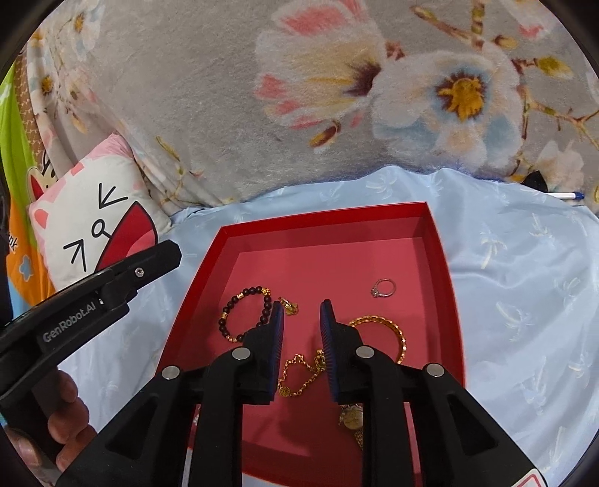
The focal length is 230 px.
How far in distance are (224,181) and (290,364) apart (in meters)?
0.345

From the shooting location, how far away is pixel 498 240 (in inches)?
7.21

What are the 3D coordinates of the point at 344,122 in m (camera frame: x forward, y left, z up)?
(0.268, -0.057, 0.170)

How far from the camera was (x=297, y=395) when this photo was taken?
167 millimetres

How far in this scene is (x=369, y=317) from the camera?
0.192 m

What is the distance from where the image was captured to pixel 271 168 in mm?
367

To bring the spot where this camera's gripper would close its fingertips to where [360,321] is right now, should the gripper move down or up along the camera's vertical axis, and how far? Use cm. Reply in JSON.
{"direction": "down", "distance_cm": 2.6}

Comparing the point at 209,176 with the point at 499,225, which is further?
the point at 209,176

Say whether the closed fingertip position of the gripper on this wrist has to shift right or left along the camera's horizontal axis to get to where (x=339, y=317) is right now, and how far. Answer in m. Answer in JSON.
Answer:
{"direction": "right", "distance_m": 0.034}

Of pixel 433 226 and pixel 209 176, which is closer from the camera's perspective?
pixel 433 226

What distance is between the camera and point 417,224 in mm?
223

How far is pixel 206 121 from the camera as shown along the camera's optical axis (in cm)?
30.1

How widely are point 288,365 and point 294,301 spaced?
6.6 centimetres

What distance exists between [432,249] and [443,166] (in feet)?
0.548

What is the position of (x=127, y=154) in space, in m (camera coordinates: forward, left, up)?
(0.415, 0.427, 0.238)

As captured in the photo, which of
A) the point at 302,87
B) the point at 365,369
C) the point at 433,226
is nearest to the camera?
the point at 365,369

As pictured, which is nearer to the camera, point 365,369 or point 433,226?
point 365,369

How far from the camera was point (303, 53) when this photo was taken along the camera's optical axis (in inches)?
7.67

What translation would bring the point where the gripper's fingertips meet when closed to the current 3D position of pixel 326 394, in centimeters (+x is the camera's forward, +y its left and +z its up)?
(3.3, -2.0, -7.9)

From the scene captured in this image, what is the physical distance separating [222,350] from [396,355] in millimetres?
167

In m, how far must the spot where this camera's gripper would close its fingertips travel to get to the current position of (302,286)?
0.113

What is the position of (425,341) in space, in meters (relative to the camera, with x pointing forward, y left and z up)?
(0.164, -0.104, -0.075)

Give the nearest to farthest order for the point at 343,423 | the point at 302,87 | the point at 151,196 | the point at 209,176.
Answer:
the point at 343,423 < the point at 302,87 < the point at 209,176 < the point at 151,196

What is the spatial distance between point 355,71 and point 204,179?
331 millimetres

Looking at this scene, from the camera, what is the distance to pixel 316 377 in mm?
174

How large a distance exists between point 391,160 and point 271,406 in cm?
33.3

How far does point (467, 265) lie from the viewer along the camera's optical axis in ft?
0.629
